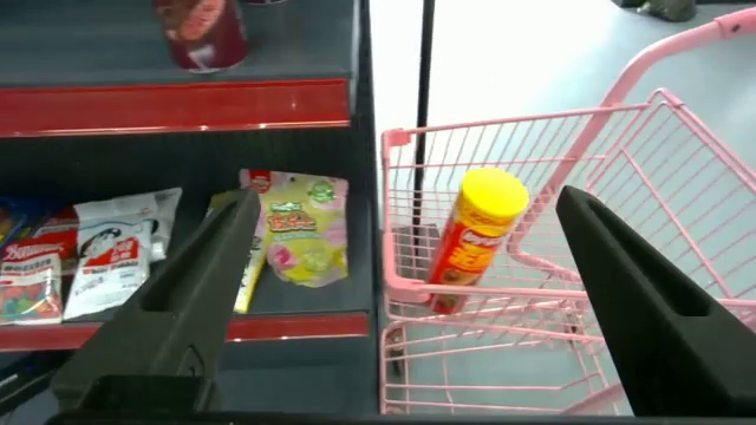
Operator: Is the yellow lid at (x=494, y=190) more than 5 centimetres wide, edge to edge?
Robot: yep
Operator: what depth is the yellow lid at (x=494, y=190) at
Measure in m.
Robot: 0.410 metres
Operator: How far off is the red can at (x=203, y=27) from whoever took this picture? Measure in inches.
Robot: 12.4 inches
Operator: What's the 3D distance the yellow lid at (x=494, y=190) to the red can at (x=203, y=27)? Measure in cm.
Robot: 31.1 centimetres
